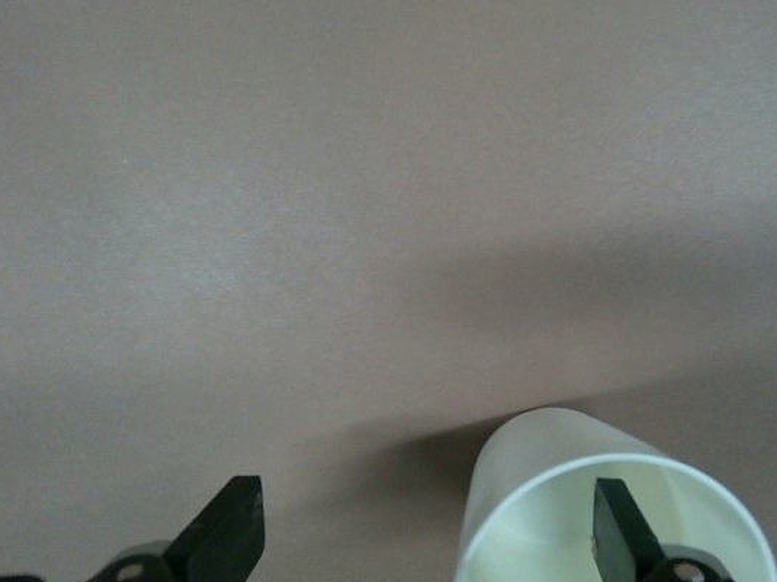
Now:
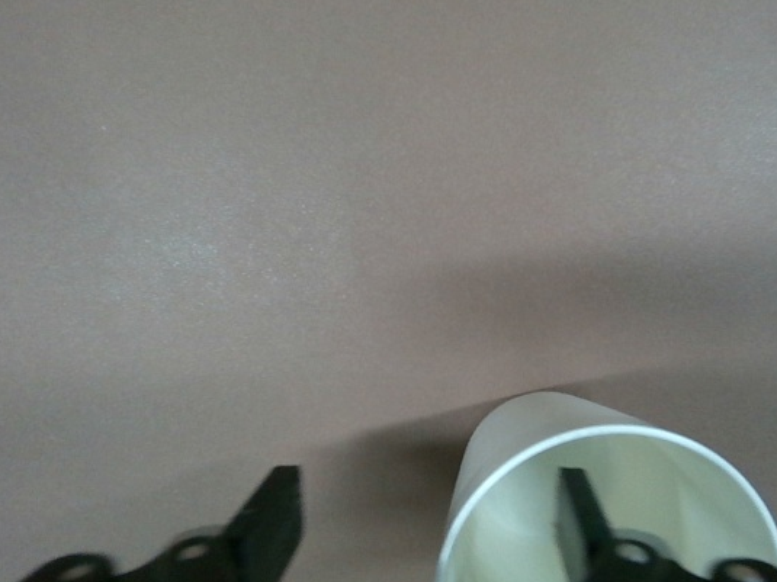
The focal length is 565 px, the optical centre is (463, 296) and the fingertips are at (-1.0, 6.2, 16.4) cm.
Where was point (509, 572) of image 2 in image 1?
[518, 581]
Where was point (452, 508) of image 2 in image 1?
[468, 522]
